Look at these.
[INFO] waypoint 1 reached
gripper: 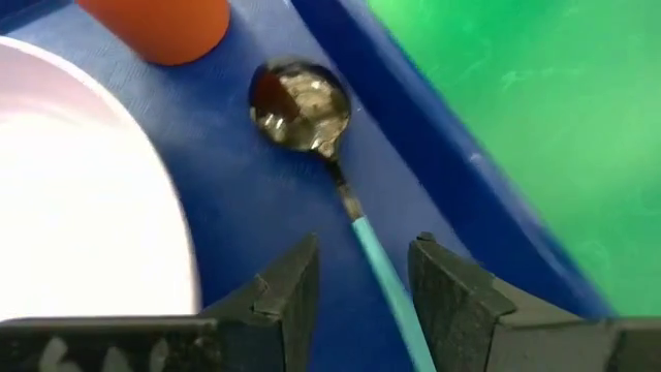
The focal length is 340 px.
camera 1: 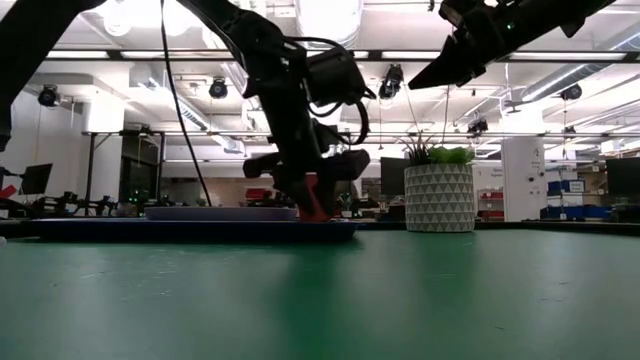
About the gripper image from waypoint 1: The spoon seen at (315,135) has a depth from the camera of 144 mm.
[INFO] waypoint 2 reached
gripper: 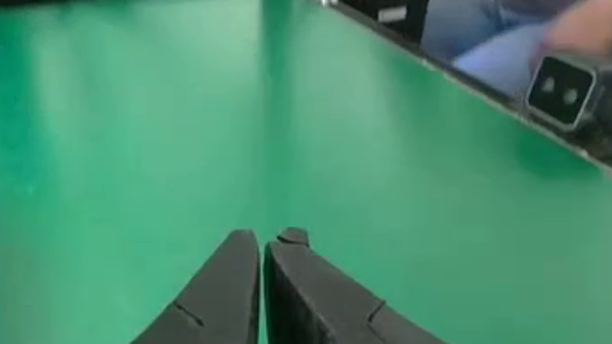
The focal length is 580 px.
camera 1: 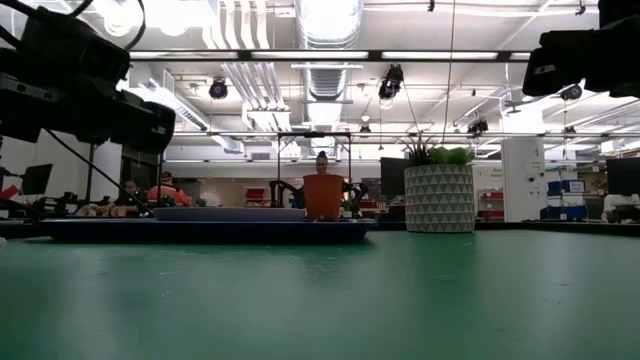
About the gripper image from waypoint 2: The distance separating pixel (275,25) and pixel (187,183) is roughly 291 mm.
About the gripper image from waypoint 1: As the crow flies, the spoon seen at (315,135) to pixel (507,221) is 82 mm.
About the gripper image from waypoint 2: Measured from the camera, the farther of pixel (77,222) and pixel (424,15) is pixel (424,15).
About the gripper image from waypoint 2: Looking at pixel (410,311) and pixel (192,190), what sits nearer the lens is pixel (410,311).
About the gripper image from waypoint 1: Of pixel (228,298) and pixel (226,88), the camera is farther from pixel (226,88).
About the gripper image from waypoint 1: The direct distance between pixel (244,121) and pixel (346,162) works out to 54 mm.
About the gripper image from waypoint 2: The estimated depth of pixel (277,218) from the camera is 317 mm.
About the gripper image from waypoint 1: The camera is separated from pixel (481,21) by 173 mm.
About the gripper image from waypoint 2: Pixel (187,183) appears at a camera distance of 336 mm.
